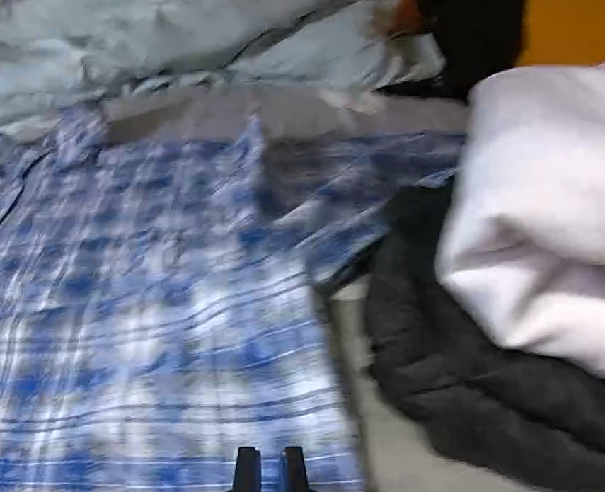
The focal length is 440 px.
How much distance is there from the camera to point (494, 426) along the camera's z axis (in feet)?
0.494

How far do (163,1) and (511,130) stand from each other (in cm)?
57.6

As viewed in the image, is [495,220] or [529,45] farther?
[529,45]

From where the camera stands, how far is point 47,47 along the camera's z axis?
0.549 m

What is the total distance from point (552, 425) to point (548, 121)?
0.376 ft

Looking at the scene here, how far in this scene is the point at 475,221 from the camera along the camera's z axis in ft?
0.466

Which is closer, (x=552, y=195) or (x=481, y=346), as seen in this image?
(x=552, y=195)

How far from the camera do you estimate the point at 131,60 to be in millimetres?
558

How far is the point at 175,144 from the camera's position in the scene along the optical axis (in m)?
0.452

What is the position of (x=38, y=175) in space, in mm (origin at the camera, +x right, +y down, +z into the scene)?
(-291, -95, 426)

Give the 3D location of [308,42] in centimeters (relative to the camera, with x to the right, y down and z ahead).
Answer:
(1.3, -29.6, 57.8)

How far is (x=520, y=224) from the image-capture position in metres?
0.127

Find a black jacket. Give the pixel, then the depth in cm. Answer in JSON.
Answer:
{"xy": [556, 422], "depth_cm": 14.1}

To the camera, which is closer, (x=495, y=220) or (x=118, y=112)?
(x=495, y=220)

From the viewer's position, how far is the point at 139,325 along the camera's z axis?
234mm

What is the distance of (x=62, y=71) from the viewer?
0.546 metres

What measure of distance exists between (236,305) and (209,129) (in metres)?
0.312

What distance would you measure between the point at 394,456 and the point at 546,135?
144 mm
